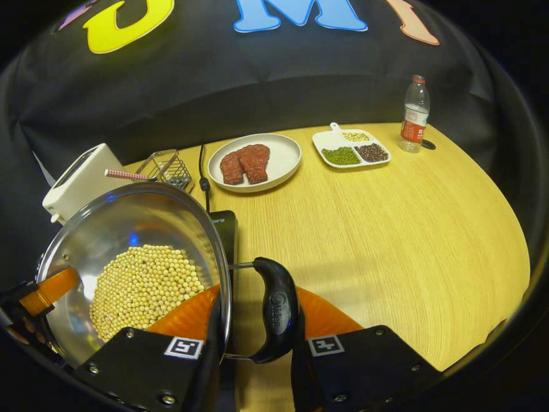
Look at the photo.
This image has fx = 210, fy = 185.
Q: Point (195, 322) or point (174, 262), farther from camera?
A: Point (174, 262).
Q: Point (193, 147) or point (104, 169), farther from camera?
A: Point (193, 147).
Q: Point (334, 316) or point (131, 160), farther from camera?
A: Point (131, 160).
Q: What's the camera depth reading for point (215, 138) in metres?
A: 0.533 m.
